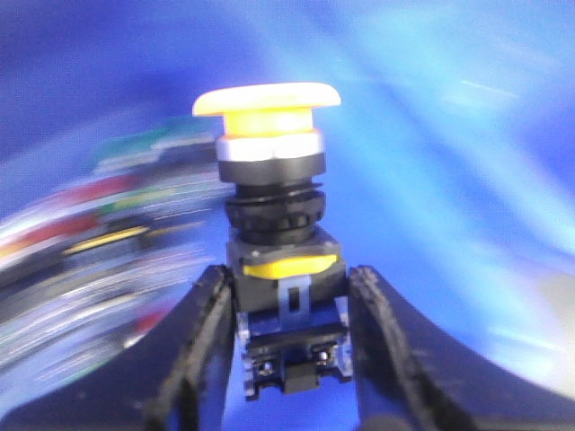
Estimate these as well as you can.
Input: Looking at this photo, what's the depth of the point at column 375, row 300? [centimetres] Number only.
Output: 9.3
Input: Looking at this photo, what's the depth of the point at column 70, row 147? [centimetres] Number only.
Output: 33.1
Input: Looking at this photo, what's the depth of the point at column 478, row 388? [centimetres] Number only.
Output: 6.1
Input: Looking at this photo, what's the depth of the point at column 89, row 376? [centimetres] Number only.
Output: 6.4
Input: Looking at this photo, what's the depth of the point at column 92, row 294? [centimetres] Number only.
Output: 28.2
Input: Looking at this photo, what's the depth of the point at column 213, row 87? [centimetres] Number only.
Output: 33.1
